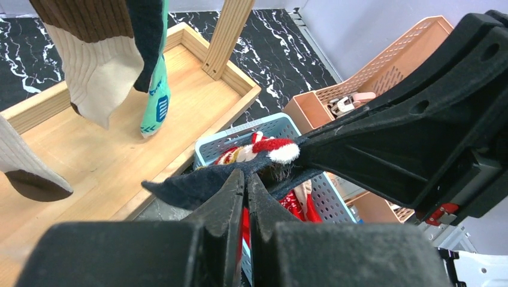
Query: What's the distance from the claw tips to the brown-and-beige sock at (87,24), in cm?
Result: It's 17.8 cm.
